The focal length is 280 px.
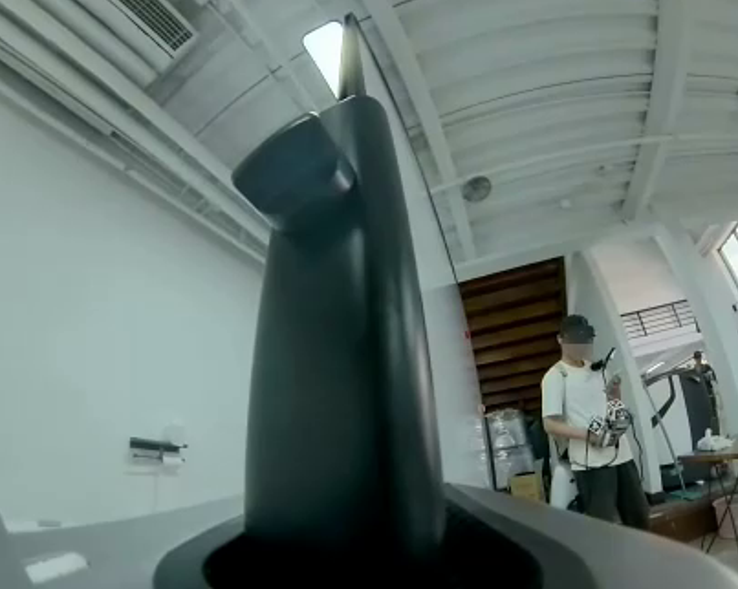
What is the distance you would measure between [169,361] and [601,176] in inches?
128.02

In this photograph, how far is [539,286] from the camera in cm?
271.5

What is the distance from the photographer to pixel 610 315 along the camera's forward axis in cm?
189.4

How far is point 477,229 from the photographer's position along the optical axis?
7.906ft

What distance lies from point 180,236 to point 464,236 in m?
2.093

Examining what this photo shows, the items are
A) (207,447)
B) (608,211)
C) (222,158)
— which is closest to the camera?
(207,447)

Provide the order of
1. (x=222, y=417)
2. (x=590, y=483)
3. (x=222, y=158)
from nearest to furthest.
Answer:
(x=590, y=483) < (x=222, y=417) < (x=222, y=158)

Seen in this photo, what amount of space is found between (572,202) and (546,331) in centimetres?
149.9

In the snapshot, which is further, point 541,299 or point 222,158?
point 541,299

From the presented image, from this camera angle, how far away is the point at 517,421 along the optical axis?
248.5 centimetres

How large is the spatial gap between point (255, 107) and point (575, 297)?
321.3 centimetres

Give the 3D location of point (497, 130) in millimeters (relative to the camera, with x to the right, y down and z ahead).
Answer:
(801, -1081, 1631)

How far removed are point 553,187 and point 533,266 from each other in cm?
93.4

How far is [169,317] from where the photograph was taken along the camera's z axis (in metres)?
1.370

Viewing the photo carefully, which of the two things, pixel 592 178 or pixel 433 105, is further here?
pixel 592 178

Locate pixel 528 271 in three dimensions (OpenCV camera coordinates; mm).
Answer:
(1653, -288, 2702)

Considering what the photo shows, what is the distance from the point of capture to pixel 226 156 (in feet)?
5.564

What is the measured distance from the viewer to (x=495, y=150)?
1748 millimetres

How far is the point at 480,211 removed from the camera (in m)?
2.242

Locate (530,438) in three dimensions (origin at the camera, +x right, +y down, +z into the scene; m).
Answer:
(1.779, 1.499, 2.477)

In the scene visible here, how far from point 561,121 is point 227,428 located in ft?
9.328

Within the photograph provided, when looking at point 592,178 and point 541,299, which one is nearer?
point 592,178

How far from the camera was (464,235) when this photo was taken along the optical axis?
7.406ft
